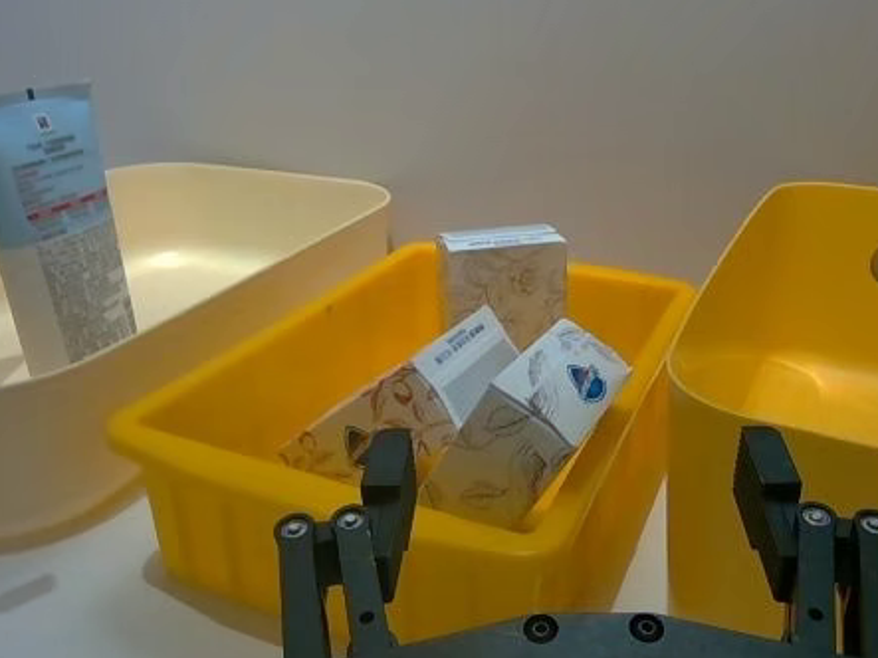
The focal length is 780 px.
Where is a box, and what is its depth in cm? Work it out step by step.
Pixel: (538, 411)
Edge pixels: (483, 400), (565, 462)
Apparent size = √((565 - 483)² + (462 - 400)²) = 103 px
True size ≈ 3.3 cm
Depth = focal length × true size / apparent size = 780 × 3.3 / 103 = 25.0 cm
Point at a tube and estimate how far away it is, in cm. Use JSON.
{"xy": [32, 139], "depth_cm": 35.3}
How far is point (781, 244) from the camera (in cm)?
45.5
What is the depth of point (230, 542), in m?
0.279
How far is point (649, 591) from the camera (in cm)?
31.9
